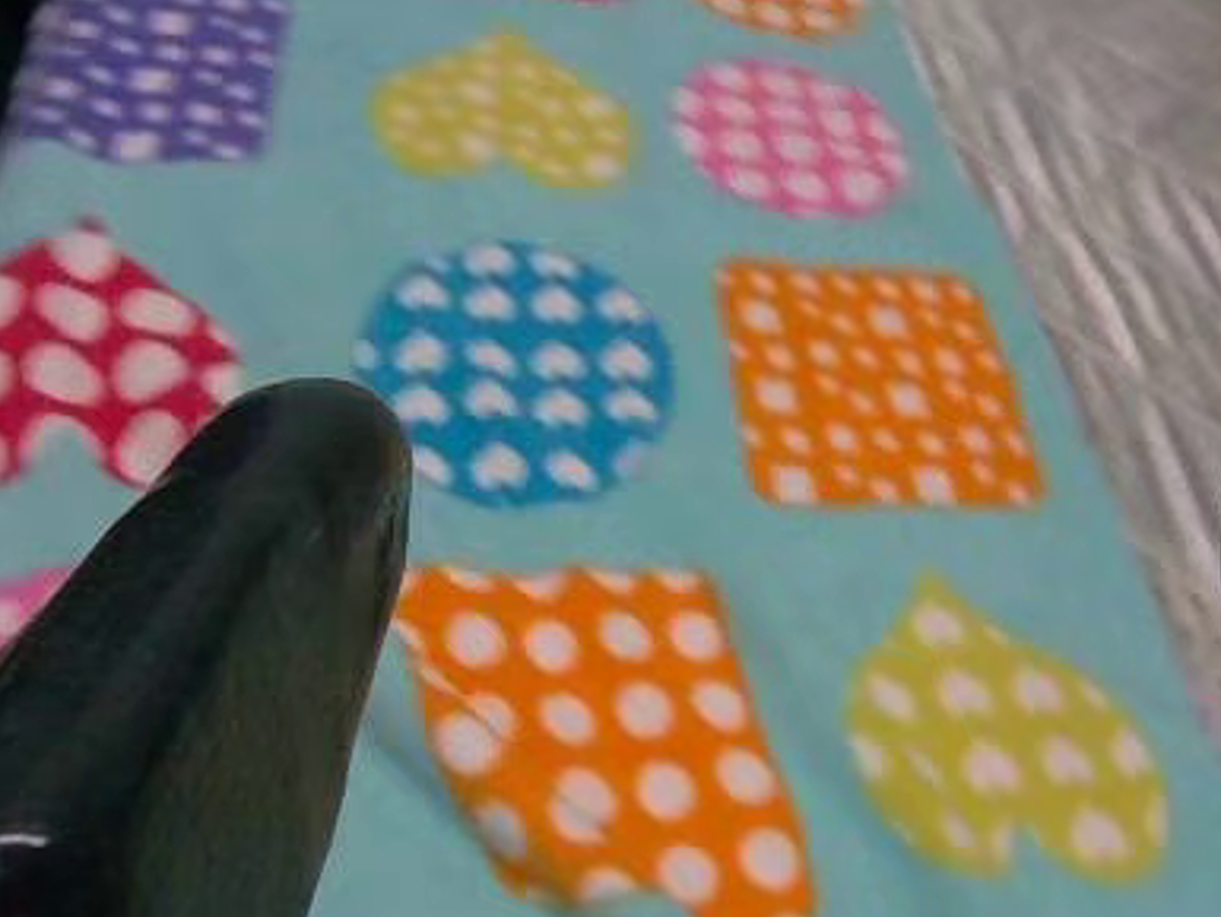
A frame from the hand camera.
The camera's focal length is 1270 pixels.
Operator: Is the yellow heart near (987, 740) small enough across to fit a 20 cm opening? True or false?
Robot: true
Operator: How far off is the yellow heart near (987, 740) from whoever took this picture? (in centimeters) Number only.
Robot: 46.0
